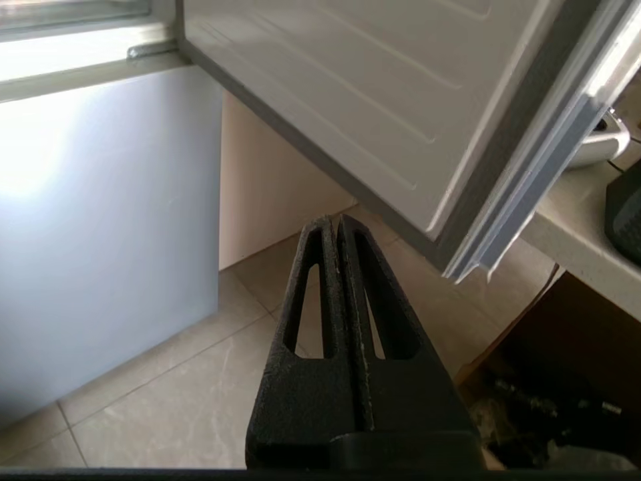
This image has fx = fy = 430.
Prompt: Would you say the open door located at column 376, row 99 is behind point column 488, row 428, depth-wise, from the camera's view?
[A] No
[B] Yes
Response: A

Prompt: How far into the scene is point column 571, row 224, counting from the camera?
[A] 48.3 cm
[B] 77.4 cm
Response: A

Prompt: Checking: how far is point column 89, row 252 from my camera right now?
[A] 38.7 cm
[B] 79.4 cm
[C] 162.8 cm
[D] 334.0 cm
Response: B

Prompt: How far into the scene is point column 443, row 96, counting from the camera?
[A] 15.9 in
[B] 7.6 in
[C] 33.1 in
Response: A

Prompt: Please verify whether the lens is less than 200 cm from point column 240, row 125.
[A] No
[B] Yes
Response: B

